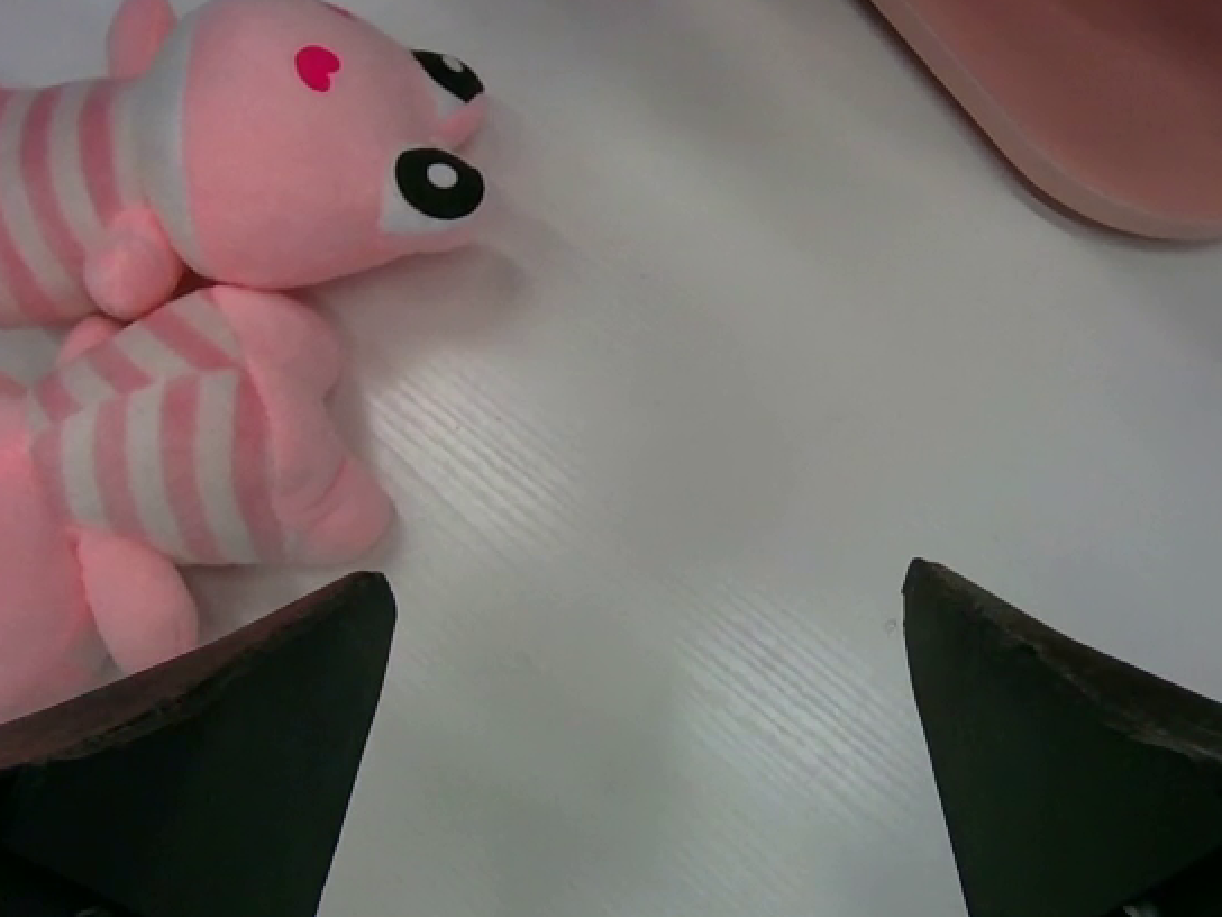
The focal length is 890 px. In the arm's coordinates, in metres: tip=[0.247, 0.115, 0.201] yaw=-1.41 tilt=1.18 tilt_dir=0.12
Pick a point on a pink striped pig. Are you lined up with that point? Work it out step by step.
Pink striped pig: pixel (259, 144)
Going straight down, the gripper lands at: (621, 674)
Offset right in the picture ≈ -0.113 m
Offset up in the picture ≈ 0.149 m
Picture right, in the arm's axes = (cos(yaw), sin(yaw)) = (cos(-1.41), sin(-1.41)) = (0.160, -0.987)
Picture up, in the arm's axes = (-sin(yaw), cos(yaw)) = (0.987, 0.160)
Move = offset right × picture right + offset up × picture up = -0.113 × (0.160, -0.987) + 0.149 × (0.987, 0.160) = (0.129, 0.135) m
New position = tip + move = (0.247, 0.115) + (0.129, 0.135) = (0.376, 0.250) m
Distance to move = √(0.129² + 0.135²) = 0.187 m
Lined up (within 0.02 m)? 0.187 ≥ 0.02, so no
